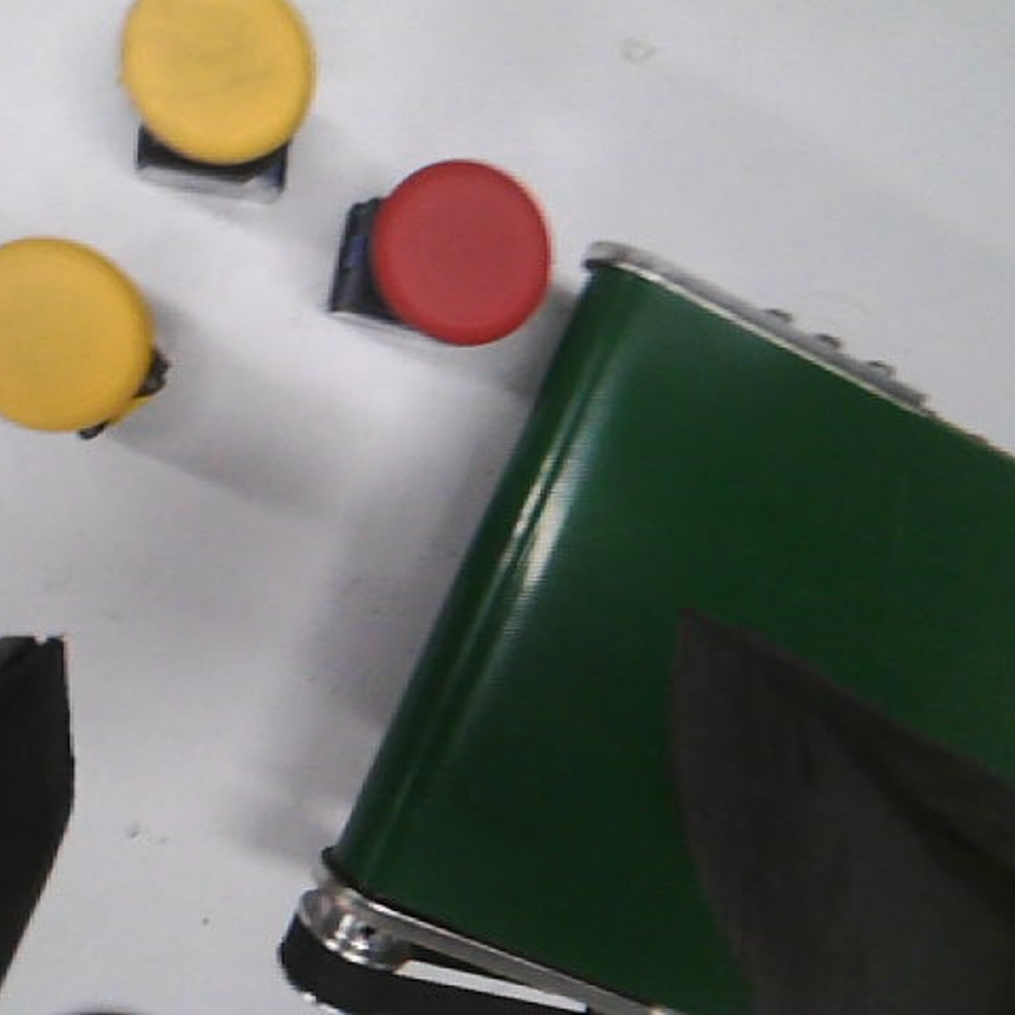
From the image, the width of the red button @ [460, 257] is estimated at 0.037 m.
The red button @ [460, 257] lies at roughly 0.214 m from the camera.
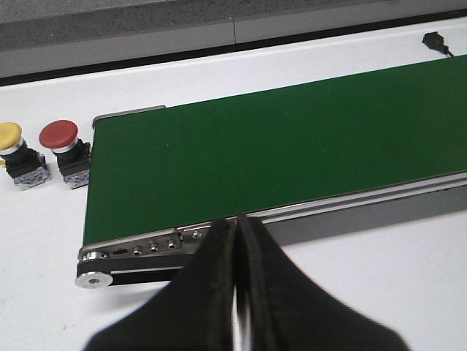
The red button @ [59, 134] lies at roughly 0.369 m from the camera.
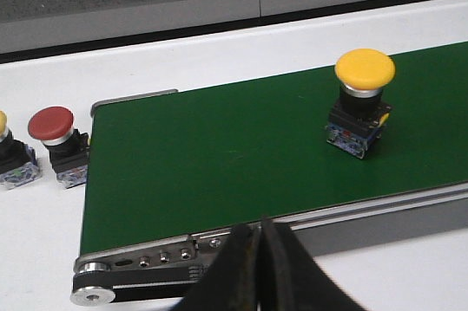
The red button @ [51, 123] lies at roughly 0.367 m from the camera.
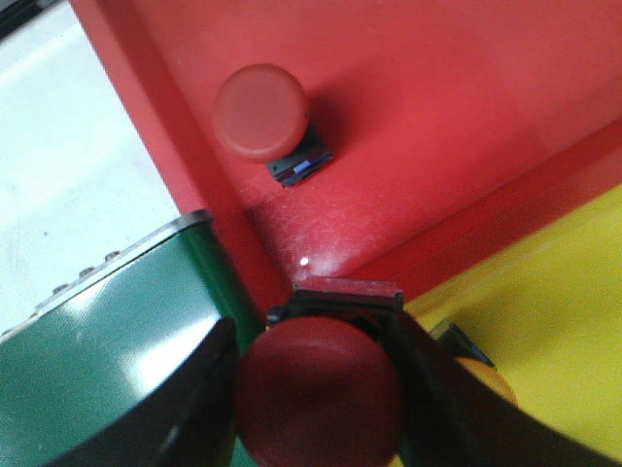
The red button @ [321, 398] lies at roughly 0.093 m from the camera.
